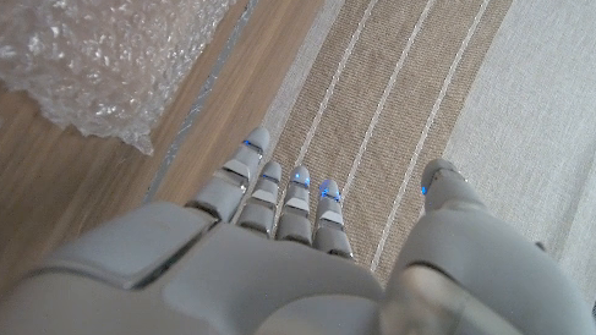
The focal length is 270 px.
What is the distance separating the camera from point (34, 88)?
0.462ft

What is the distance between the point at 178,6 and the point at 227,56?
10.0cm

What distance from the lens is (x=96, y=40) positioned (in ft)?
0.512

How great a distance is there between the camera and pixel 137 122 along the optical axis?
0.704 feet

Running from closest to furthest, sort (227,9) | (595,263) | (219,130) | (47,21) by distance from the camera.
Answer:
(47,21) < (227,9) < (219,130) < (595,263)

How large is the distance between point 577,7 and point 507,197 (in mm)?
451

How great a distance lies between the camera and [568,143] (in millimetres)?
539

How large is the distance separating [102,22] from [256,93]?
291 millimetres

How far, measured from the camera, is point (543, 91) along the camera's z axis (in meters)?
0.550

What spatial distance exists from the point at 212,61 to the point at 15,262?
19.2cm

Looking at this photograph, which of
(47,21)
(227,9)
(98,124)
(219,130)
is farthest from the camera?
(219,130)

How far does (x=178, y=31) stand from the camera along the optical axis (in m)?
0.209

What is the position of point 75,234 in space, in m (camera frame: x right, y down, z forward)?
(-0.155, 0.044, 0.212)

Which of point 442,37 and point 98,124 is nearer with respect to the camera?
point 98,124

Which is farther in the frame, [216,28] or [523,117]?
[523,117]

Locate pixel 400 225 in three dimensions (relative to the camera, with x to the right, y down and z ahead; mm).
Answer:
(211, 110, 528)

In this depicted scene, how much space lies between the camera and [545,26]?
56.3 cm

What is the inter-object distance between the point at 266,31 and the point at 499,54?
1.730ft

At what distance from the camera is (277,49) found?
1.425ft

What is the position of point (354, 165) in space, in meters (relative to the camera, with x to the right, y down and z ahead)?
(0.117, -0.003, 0.540)

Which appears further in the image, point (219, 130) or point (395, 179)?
point (395, 179)

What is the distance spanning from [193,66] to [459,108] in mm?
527

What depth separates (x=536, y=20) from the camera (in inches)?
22.21
